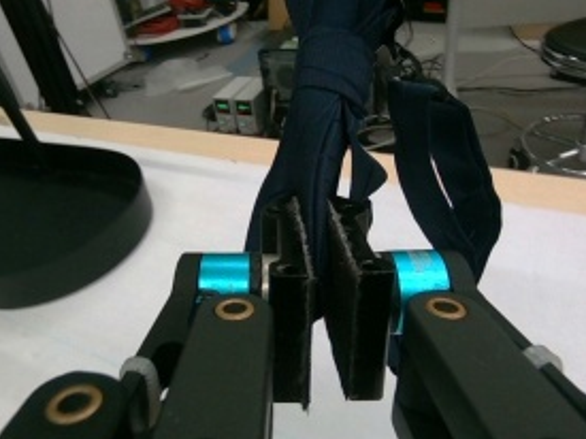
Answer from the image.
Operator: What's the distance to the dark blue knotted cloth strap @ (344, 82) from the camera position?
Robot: ~0.106 metres
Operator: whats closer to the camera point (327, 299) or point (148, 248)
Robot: point (327, 299)
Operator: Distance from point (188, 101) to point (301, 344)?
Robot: ~2.207 metres
